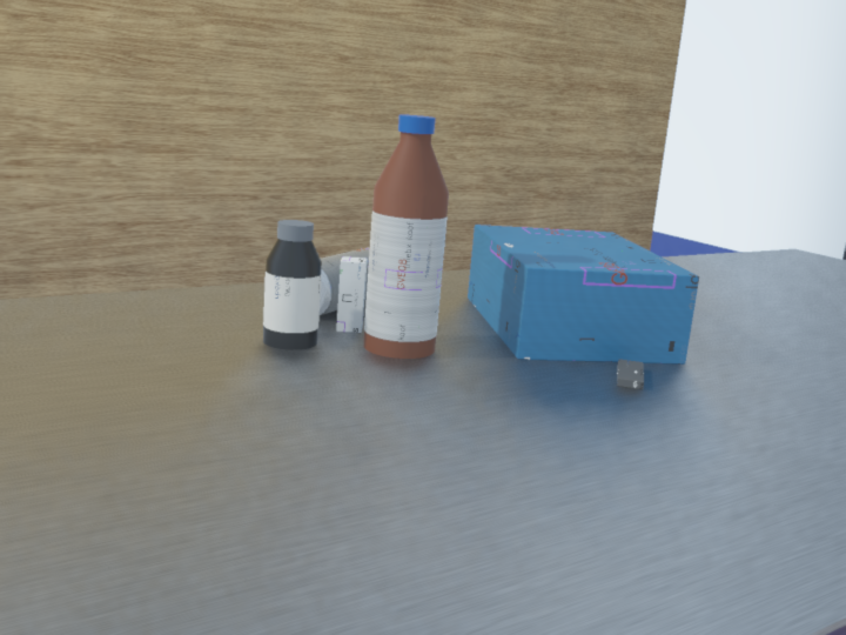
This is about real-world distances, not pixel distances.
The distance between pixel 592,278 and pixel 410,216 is 17.0 centimeters.
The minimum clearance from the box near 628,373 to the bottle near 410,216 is 15.8 centimeters.
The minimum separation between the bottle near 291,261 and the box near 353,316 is 3.3 centimeters.
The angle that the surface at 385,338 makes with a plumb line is 1°.
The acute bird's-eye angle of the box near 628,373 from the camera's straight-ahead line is 11°.
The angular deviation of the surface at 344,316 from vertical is 0°.
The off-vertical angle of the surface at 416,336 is 1°.
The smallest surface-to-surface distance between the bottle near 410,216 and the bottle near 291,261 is 4.0 centimeters.
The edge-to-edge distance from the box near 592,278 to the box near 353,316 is 12.8 centimeters.
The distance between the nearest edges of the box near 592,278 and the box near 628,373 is 1.3 centimeters.
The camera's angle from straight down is 75°.
